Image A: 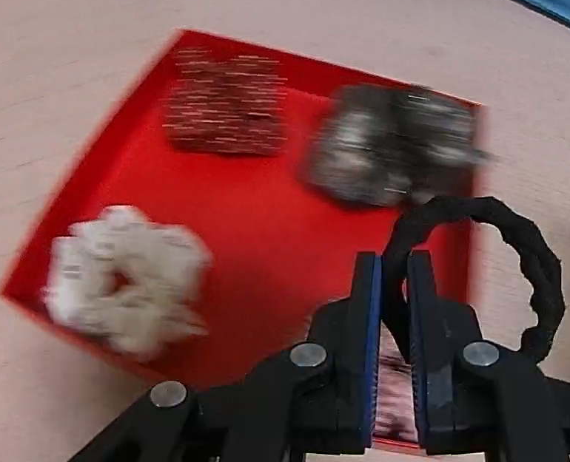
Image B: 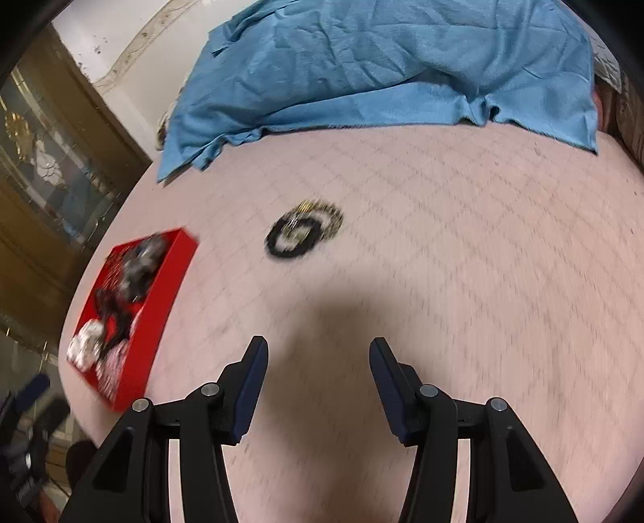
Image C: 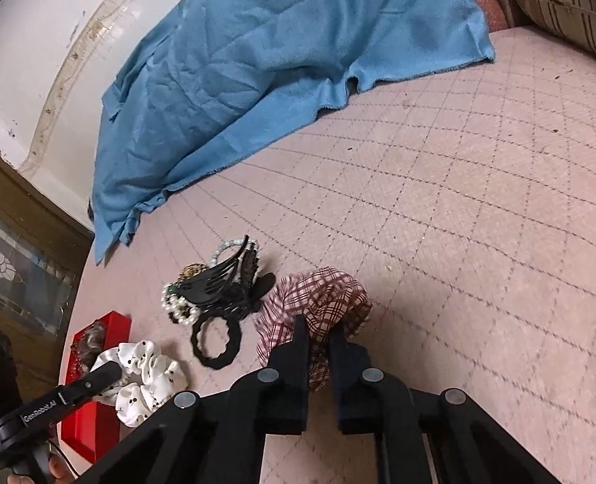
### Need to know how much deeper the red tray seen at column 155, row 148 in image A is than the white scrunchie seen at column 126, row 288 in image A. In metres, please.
approximately 0.079 meters

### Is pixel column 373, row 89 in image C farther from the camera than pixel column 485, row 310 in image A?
yes

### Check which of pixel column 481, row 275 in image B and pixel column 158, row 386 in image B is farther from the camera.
pixel column 158, row 386 in image B

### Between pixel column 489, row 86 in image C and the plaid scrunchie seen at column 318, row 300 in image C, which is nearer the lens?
the plaid scrunchie seen at column 318, row 300 in image C

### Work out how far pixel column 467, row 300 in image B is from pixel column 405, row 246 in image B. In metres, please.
approximately 0.069 meters

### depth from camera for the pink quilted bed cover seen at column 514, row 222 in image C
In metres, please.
approximately 0.133 meters

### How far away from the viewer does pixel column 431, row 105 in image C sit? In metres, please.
approximately 0.233 meters

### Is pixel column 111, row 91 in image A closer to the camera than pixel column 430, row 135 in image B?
no

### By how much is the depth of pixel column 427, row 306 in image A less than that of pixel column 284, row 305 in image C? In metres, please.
0.030 meters

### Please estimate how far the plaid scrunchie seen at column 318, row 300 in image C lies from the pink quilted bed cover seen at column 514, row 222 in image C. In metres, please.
approximately 0.138 meters

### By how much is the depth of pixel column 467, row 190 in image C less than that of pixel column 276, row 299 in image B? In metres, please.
0.046 meters

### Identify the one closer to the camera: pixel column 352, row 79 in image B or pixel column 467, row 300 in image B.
pixel column 467, row 300 in image B

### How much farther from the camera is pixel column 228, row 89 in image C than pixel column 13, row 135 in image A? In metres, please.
0.064 meters

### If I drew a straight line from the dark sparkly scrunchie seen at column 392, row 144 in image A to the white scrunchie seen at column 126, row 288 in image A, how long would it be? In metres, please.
approximately 0.169 meters

